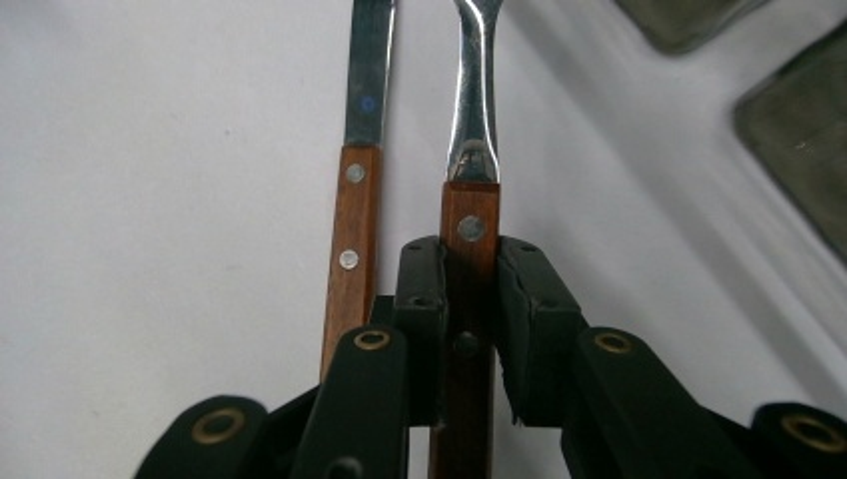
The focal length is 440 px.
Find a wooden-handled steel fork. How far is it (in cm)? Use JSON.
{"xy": [472, 150], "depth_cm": 8.3}
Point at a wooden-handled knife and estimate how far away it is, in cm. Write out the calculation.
Pixel: (352, 230)
Edges: (338, 189), (379, 193)
Size in the image = √((379 - 338)² + (193 - 189)²) = 41 px
Physical size ≈ 1.3 cm
Distance from the camera = focal length × physical size / size in the image = 440 × 1.3 / 41 = 14.0 cm
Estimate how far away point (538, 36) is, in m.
0.142
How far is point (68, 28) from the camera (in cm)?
16.7
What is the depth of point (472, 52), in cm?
8.1
